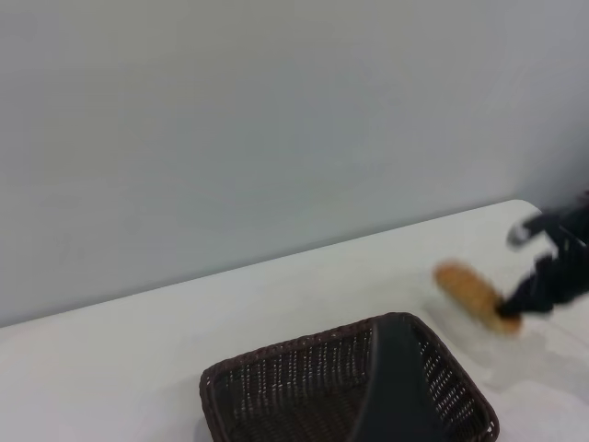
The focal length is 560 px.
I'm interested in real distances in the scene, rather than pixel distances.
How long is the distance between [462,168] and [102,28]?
2.251 feet

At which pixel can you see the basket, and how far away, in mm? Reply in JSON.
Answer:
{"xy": [277, 397], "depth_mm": 718}

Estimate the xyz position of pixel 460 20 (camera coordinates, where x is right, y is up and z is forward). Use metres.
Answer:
(0.233, 0.302, 0.829)

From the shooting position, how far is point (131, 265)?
2.794ft

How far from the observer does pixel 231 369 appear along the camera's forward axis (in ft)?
2.141

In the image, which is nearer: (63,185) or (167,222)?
(63,185)

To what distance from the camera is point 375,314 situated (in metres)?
0.875

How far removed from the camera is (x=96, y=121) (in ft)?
2.240

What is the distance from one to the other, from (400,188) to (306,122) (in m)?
0.272

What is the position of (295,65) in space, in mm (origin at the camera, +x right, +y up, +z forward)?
(-7, 216, 753)

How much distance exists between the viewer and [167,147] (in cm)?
74.9

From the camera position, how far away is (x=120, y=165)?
735mm

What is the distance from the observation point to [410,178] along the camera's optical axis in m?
1.009

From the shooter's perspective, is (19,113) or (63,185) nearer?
(19,113)

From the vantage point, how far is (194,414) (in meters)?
0.712

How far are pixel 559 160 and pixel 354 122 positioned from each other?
1.834 feet

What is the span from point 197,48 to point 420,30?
327 mm

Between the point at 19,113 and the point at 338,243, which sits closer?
the point at 19,113
